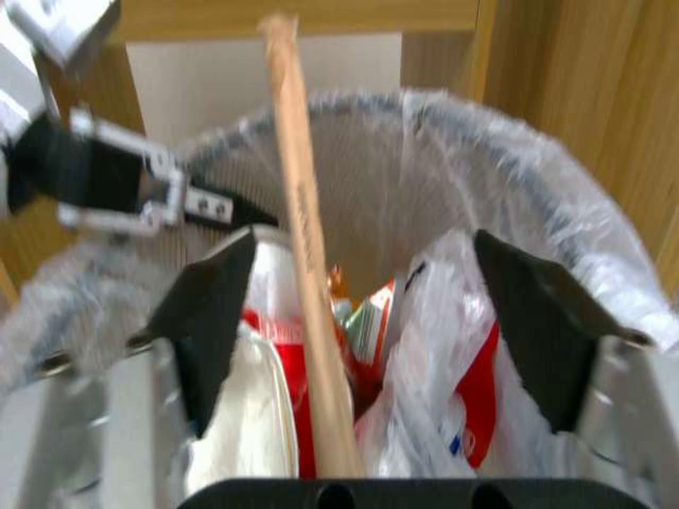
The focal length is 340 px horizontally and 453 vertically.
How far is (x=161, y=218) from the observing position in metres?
0.17

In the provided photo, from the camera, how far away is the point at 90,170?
0.15 metres

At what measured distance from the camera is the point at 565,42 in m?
0.36

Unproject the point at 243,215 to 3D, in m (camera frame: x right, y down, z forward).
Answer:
(-0.059, -0.018, 0.211)

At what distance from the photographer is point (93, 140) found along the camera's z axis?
0.15 metres

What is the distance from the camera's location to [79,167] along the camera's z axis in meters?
0.15

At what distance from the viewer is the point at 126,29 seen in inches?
12.33

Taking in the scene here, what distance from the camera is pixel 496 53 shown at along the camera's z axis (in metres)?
0.37

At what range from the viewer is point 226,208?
0.20m

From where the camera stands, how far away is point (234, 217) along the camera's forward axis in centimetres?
20.6
